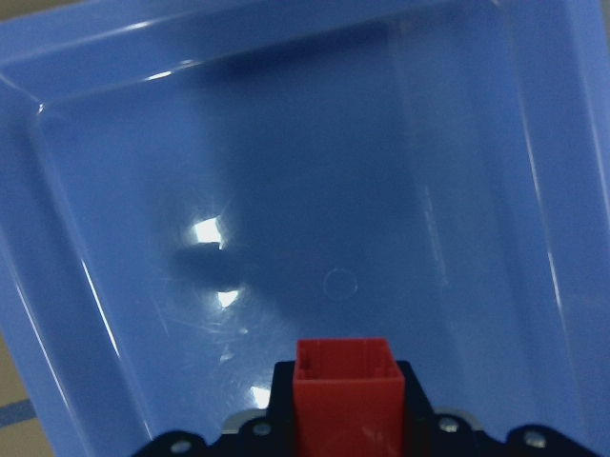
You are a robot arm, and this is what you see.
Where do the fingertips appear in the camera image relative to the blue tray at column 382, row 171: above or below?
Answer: Below.
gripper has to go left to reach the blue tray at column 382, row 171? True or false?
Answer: False.
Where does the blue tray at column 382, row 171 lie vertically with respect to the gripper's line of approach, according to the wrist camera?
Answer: Up 79 millimeters.
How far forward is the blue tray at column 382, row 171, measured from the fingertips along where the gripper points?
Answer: Approx. 43 millimeters.
